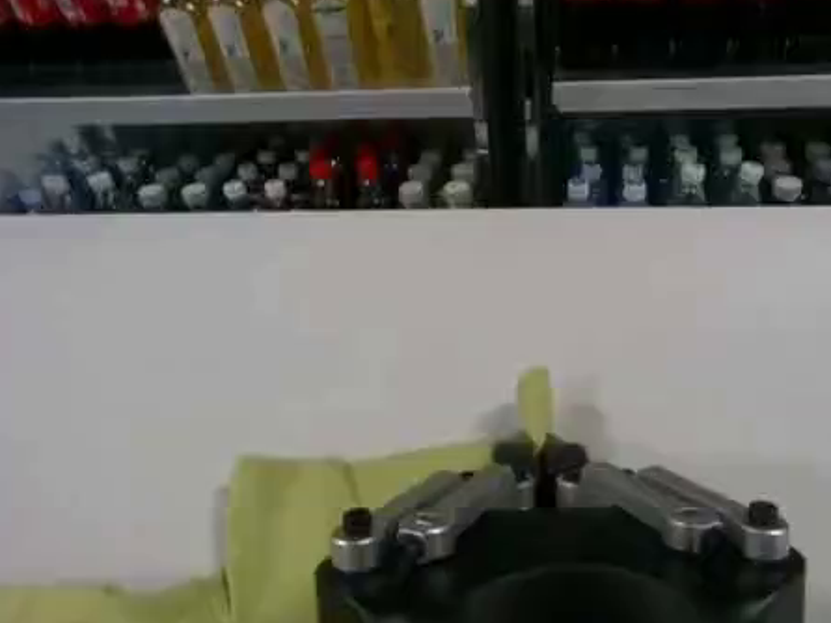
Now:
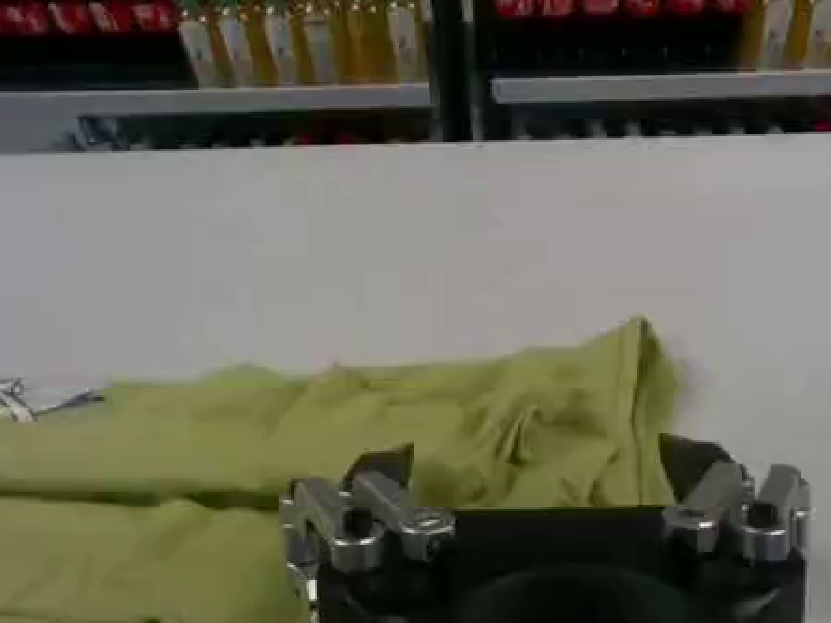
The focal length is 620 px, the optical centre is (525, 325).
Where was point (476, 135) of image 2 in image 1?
[531, 155]
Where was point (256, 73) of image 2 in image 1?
[256, 75]
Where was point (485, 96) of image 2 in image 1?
[543, 105]
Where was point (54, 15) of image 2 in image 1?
[11, 4]
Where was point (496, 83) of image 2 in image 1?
[558, 87]
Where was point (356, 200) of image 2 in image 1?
[333, 344]
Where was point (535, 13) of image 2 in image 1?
out of view
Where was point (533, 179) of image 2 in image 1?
[650, 301]
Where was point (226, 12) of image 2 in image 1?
out of view
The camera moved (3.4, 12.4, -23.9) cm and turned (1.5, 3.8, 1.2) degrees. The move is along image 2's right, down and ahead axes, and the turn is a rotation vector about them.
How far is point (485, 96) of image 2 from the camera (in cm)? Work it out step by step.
Same point in image 1: (543, 105)
Lens distortion: small
Corrected for the turn = (543, 105) rotated by (-1.5, -3.8, -1.2) degrees = (497, 123)
Disparity in y = 123 - 96 = 27 px
Pixels from centre = 123 - 325 = -202 px
Depth = (focal length · move down - pixels from centre · move ahead) / disparity = (620 · 12.4 - (-202) · (-23.9)) / 27 = (7688 - 4827.8) / 27 = 2860.2 / 27 = 105.9 cm
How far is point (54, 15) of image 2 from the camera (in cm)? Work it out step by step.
Same point in image 1: (11, 4)
Lens distortion: small
Corrected for the turn = (11, 4) rotated by (-1.5, -3.8, -1.2) degrees = (-62, 17)
Disparity in x = -62 - 54 = -116 px
Pixels from centre = -62 - 525 = -587 px
Depth = (focal length · move right - pixels from centre · move ahead) / disparity = (620 · 3.4 - (-587) · (-23.9)) / (-116) = (2108 - 14029.3) / (-116) = -11921.3 / (-116) = 102.8 cm
